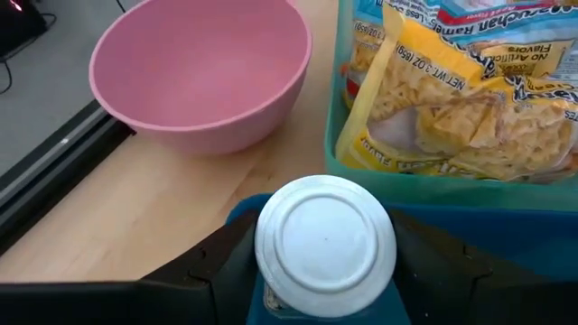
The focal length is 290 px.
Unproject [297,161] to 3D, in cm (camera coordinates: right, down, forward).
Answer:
(0.5, -0.3, 23.1)

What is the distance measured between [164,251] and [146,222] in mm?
28

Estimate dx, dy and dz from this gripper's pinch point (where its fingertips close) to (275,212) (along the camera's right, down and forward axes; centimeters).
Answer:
(-1.5, -0.3, -1.2)

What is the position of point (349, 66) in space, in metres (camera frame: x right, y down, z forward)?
(0.036, -0.061, 0.180)

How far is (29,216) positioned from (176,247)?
0.113 m

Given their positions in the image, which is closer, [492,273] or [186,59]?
[492,273]

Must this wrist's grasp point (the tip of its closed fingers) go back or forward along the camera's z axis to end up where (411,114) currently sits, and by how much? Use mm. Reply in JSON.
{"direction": "forward", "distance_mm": 27}

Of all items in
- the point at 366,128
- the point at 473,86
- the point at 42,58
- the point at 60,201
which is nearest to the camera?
the point at 473,86

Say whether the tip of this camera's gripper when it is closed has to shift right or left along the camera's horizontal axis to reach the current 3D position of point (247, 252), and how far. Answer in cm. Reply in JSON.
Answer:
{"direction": "left", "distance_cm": 2.3}

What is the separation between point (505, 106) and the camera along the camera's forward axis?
0.429ft

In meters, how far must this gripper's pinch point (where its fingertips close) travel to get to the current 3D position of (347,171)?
0.056

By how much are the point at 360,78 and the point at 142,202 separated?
0.592 ft

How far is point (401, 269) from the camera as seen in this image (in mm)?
88

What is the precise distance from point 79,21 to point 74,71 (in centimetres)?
46.0

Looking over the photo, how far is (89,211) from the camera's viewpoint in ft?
0.719

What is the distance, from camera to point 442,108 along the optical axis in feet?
0.423

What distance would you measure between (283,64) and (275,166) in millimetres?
81

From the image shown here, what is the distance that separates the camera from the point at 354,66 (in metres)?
0.173

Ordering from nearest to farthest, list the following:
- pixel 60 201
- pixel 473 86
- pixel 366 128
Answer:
pixel 473 86
pixel 366 128
pixel 60 201

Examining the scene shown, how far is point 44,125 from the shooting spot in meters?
1.378

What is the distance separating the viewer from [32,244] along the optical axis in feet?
0.685

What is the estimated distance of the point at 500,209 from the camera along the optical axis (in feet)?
0.452

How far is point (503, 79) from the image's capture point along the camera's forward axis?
0.131m

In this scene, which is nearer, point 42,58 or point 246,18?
point 246,18

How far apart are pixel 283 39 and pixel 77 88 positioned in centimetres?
169.9

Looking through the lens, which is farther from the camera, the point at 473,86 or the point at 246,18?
the point at 246,18

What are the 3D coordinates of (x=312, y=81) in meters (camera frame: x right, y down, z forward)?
(0.019, -0.078, 0.271)
